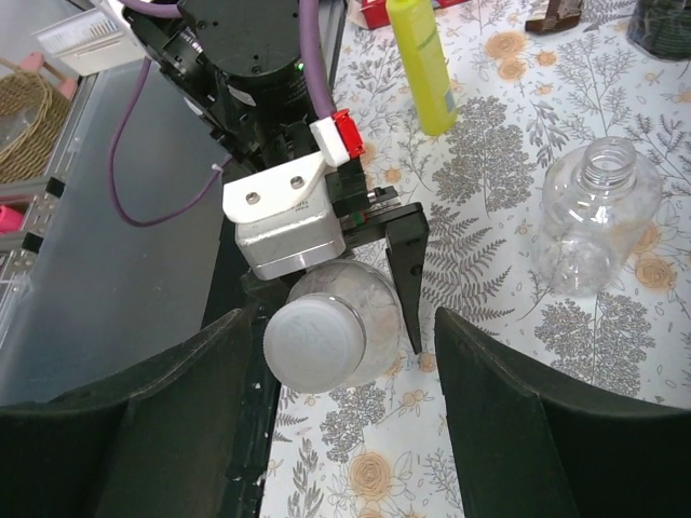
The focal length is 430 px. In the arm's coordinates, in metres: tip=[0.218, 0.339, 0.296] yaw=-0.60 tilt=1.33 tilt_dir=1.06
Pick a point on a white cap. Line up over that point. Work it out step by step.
White cap: at (315, 335)
Going straight down, the gripper lands at: (341, 318)
Gap right in the image: about -0.003 m
Gap up in the image: about -0.009 m
Image right, in the arm's axes = (cos(yaw), sin(yaw)) = (cos(-0.60), sin(-0.60)) = (0.825, -0.565)
Image up, in the arm's axes = (-sin(yaw), cos(yaw)) = (0.565, 0.825)
Move = gap right * image right + gap up * image up = -0.003 * (0.825, -0.565) + (-0.009) * (0.565, 0.825) = (-0.008, -0.006) m
Target = tip + move = (0.218, 0.339) + (-0.008, -0.006) = (0.210, 0.333) m
Length of the move = sqrt((-0.008)^2 + (-0.006)^2) = 0.010 m
Lined up to begin with (within 0.02 m)? 0.010 < 0.02, so yes
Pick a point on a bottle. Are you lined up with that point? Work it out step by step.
Bottle: at (603, 189)
Going straight down, the gripper lands at: (341, 318)
Gap right in the image: about 0.123 m
Gap up in the image: about 0.104 m
Image right, in the arm's axes = (cos(yaw), sin(yaw)) = (cos(-0.60), sin(-0.60)) = (0.825, -0.565)
Image up, in the arm's axes = (-sin(yaw), cos(yaw)) = (0.565, 0.825)
Move = gap right * image right + gap up * image up = 0.123 * (0.825, -0.565) + 0.104 * (0.565, 0.825) = (0.160, 0.016) m
Target = tip + move = (0.218, 0.339) + (0.160, 0.016) = (0.378, 0.355) m
Length of the move = sqrt(0.160^2 + 0.016^2) = 0.161 m
Lined up (within 0.02 m)? 0.161 >= 0.02, so no
